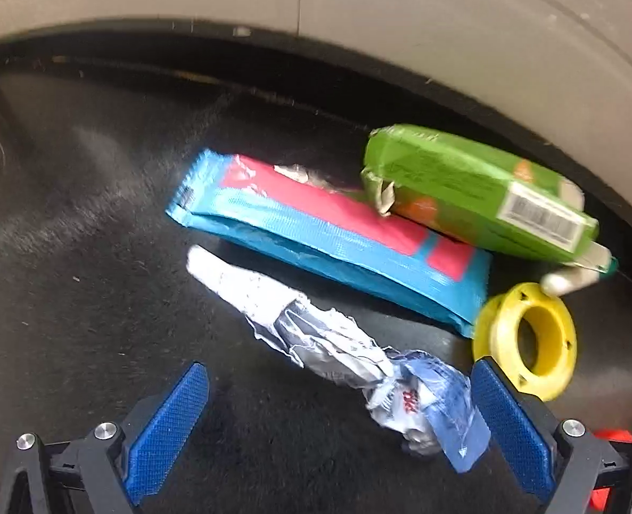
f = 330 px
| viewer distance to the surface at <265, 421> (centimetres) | 12 |
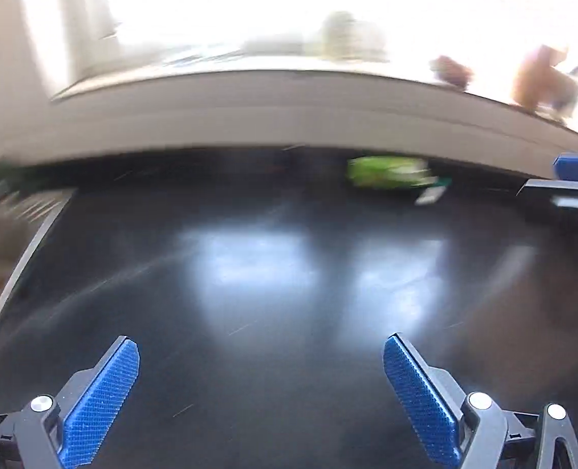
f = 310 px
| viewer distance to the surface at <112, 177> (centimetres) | 50 |
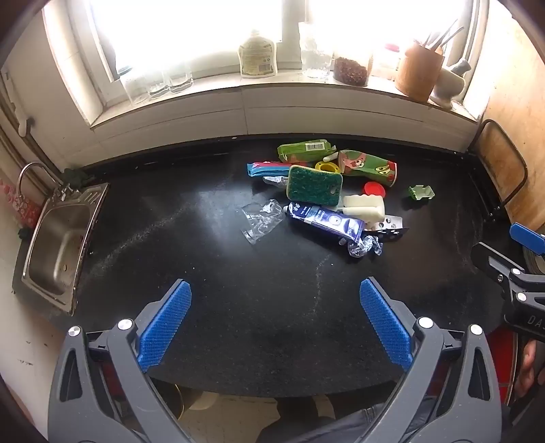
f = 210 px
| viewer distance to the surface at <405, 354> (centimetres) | 6 |
